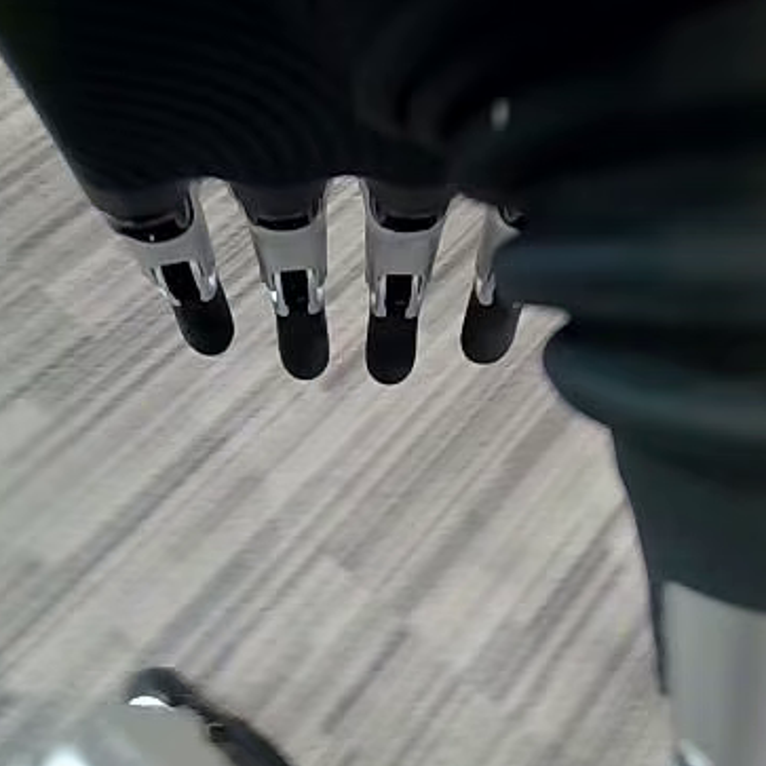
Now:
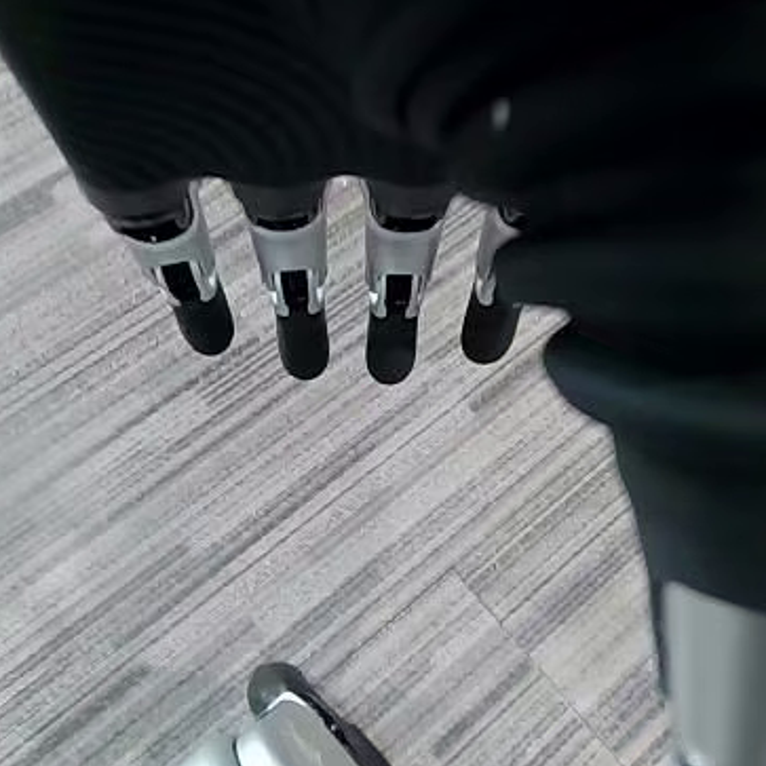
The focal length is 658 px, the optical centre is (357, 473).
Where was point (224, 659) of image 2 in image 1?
[94, 672]
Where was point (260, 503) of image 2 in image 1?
[114, 506]
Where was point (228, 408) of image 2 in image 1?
[67, 412]
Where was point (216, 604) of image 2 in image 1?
[77, 618]
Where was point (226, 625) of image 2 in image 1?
[91, 638]
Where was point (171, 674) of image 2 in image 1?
[37, 696]
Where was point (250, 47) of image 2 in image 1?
on the gripper
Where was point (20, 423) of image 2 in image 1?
out of view
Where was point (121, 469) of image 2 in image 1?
out of view
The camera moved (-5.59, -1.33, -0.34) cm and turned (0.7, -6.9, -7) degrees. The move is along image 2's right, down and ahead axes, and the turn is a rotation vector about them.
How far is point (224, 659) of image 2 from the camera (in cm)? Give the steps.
In image 1: (94, 672)
Lens distortion: small
Corrected for the turn = (94, 672) rotated by (-0.7, 6.9, 7) degrees = (160, 645)
Disparity in x = 160 - 224 = -64 px
Pixels from centre = 160 - 357 = -197 px
Depth = (focal length * move right - pixels from centre * move ahead) / disparity = (658 * (-5.59) - (-197) * (-0.34)) / (-64) = (-3678.22 - 66.98) / (-64) = -3745.2 / (-64) = 58.5 cm
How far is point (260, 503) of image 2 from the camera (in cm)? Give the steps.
In image 1: (114, 506)
Lens distortion: small
Corrected for the turn = (114, 506) rotated by (-0.7, 6.9, 7) degrees = (198, 489)
Disparity in x = 198 - 260 = -62 px
Pixels from centre = 198 - 357 = -159 px
Depth = (focal length * move right - pixels from centre * move ahead) / disparity = (658 * (-5.59) - (-159) * (-0.34)) / (-62) = (-3678.22 - 54.06) / (-62) = -3732.28 / (-62) = 60.2 cm
